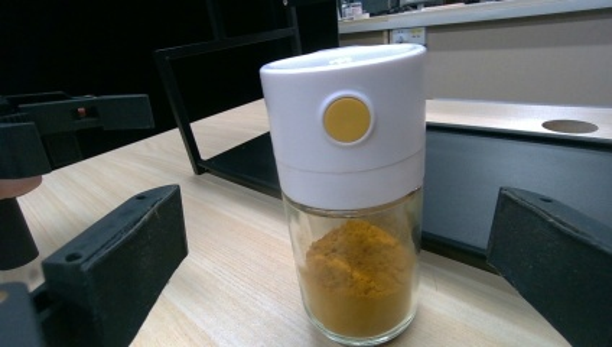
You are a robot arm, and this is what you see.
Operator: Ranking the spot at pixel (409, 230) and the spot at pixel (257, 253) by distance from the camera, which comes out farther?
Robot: The spot at pixel (257, 253)
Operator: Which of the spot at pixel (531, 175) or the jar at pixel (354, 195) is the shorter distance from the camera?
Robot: The jar at pixel (354, 195)
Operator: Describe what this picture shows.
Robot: A clear container of orange-yellow powder with a white top stands on a light wooden table between dark gripper fingers, with a black frame and a dark flat panel behind it.
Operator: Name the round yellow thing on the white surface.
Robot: It looks like a button.
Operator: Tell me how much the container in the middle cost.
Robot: Can't tell from the photo.
